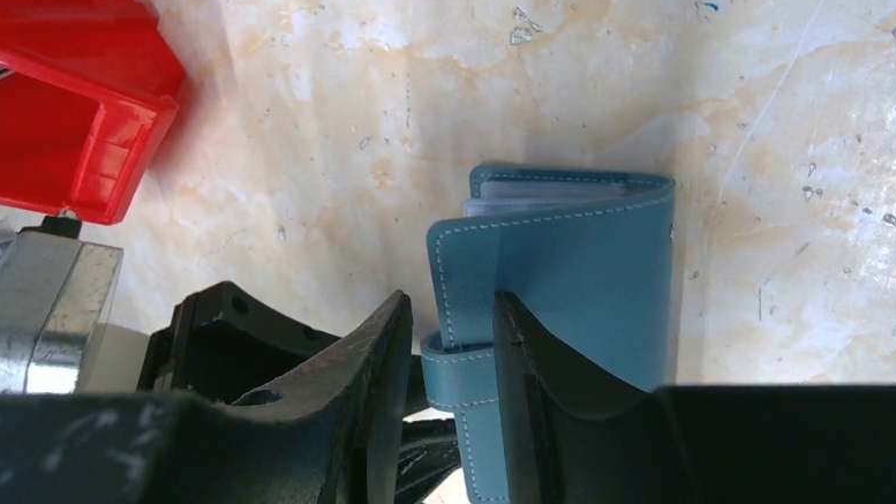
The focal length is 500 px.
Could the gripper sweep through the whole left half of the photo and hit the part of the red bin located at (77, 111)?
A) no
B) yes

B

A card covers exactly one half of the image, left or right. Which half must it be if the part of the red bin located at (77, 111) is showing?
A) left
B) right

B

